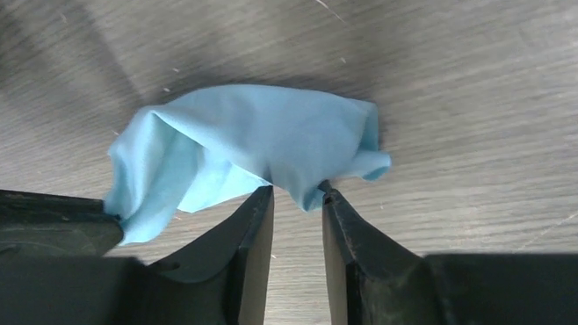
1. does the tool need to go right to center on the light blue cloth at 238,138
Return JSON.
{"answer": false}
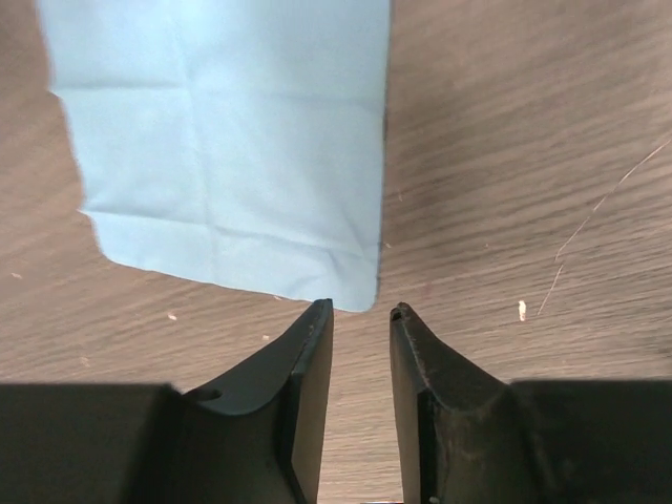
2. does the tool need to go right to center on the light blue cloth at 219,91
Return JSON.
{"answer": false}
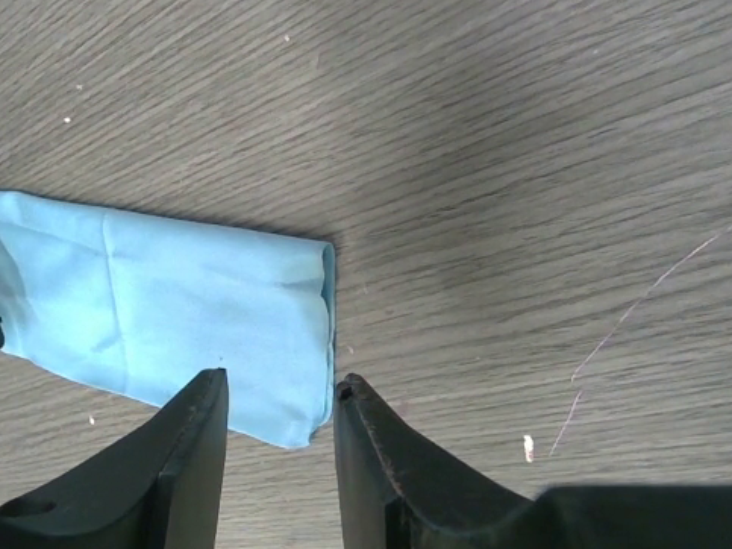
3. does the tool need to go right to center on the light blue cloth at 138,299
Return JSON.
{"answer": false}
